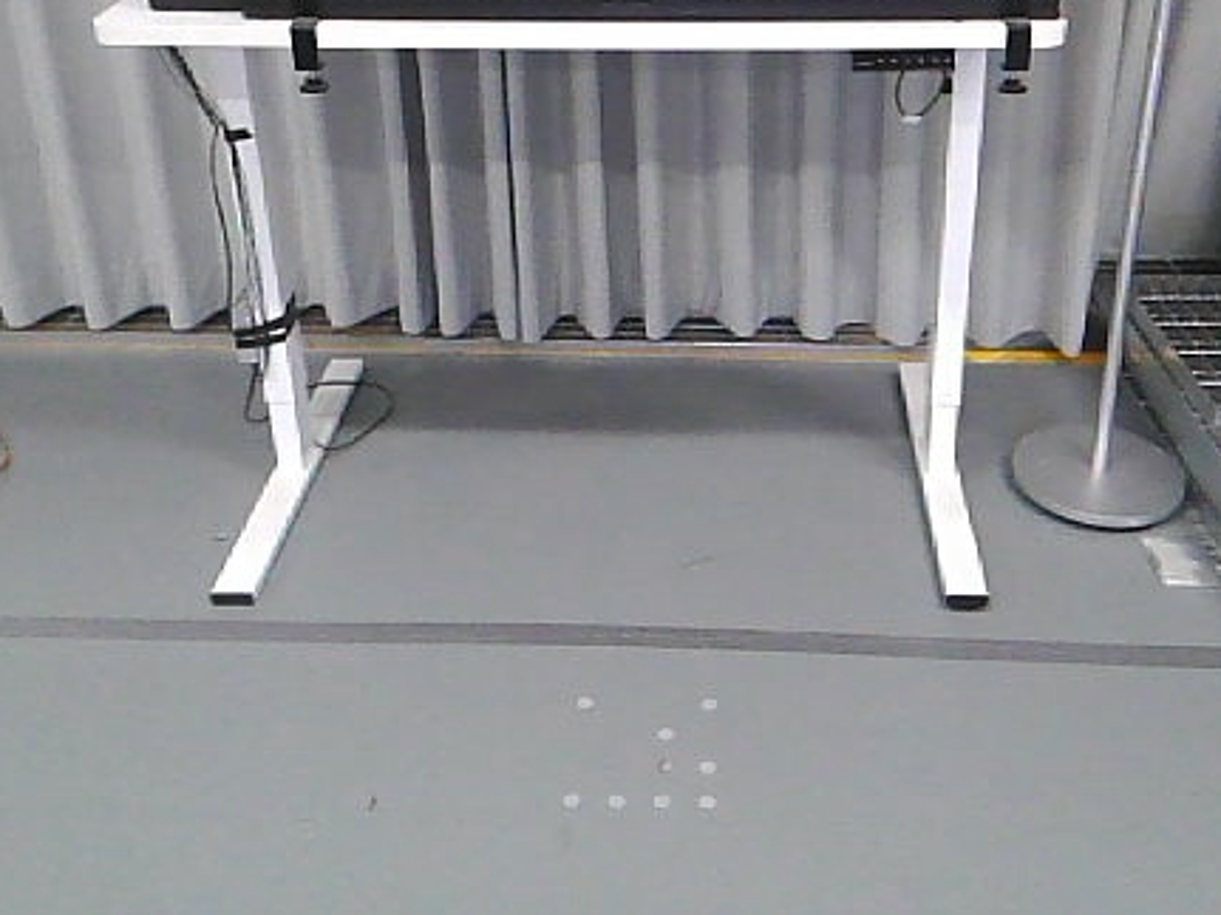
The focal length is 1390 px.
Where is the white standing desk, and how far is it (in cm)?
(293, 398), 222.9 cm
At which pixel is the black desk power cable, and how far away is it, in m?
(267, 318), 2.150 m
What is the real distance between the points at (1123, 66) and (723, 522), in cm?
105.7
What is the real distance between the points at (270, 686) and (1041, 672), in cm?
103.9
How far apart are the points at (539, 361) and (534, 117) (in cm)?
47.5
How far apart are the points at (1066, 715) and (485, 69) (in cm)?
142.3
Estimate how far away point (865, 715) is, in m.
1.84
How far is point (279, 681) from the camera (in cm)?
188.4
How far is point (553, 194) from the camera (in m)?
2.60
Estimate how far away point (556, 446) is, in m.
2.40
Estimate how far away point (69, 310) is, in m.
2.80
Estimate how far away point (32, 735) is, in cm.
180.6
